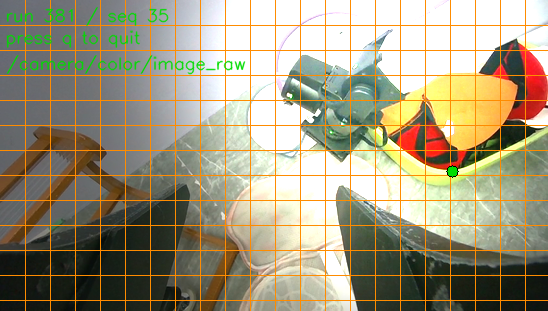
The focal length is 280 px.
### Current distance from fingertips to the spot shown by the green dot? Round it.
0.39m.

